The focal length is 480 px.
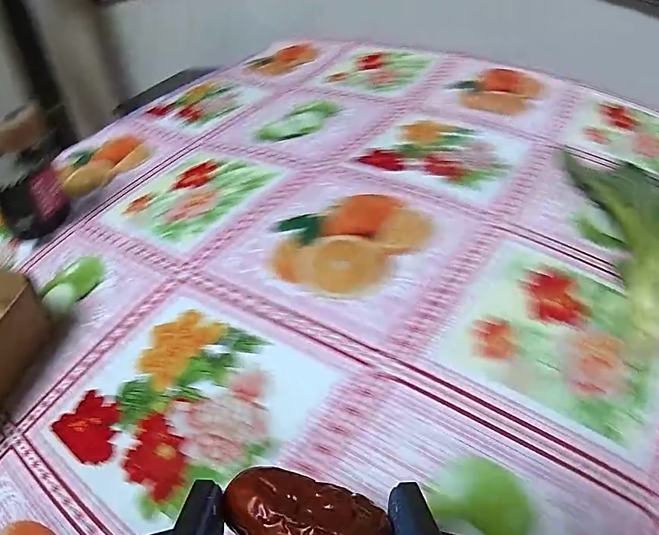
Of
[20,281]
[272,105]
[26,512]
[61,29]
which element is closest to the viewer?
[26,512]

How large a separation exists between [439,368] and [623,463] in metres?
0.08

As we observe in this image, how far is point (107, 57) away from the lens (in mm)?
1872

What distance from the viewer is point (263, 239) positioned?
0.26m

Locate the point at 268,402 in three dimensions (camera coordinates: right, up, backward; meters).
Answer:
(-0.024, -0.052, -0.180)

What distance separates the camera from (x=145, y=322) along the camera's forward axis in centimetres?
22.3

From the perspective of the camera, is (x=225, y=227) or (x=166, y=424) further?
(x=225, y=227)

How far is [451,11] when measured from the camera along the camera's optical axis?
1067 millimetres

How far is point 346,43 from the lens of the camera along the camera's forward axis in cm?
52.3

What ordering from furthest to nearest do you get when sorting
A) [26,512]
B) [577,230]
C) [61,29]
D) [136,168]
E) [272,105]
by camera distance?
1. [61,29]
2. [272,105]
3. [136,168]
4. [577,230]
5. [26,512]

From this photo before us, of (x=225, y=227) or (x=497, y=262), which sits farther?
(x=225, y=227)

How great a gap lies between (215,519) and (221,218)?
21.0 cm

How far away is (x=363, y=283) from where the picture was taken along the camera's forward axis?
0.23m

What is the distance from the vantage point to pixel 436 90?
0.41 m

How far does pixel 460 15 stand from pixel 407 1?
0.486 ft

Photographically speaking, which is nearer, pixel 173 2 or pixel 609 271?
pixel 609 271

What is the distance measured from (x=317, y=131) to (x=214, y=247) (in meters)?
0.15

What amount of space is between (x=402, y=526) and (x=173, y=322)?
0.16 metres

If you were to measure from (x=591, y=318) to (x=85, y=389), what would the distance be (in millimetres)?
237

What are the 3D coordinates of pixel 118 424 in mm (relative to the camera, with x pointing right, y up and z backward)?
(-88, -63, -178)

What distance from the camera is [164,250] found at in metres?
0.27

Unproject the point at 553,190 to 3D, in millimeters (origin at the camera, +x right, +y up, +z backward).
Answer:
(143, 55, -284)

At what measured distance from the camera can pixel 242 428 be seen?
0.17 meters
